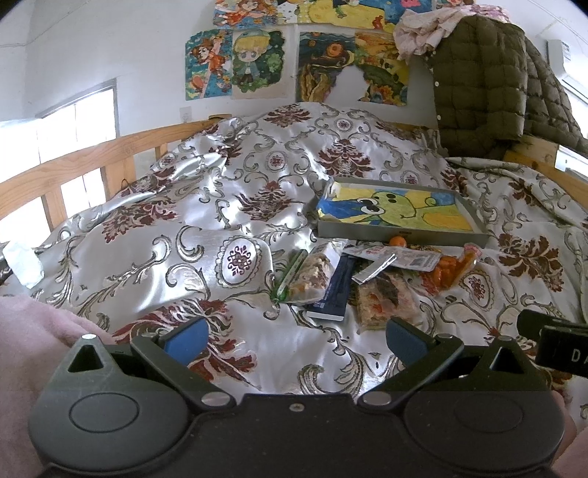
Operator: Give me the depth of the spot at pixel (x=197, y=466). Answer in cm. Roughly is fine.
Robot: 4cm
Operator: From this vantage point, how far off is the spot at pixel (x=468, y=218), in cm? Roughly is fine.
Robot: 55cm
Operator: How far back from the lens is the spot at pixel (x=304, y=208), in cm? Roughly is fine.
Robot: 58cm
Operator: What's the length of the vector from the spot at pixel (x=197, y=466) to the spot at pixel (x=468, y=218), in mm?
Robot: 677mm
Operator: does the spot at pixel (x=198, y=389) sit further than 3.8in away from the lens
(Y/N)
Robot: N
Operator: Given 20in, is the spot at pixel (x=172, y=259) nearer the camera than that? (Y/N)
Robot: Y
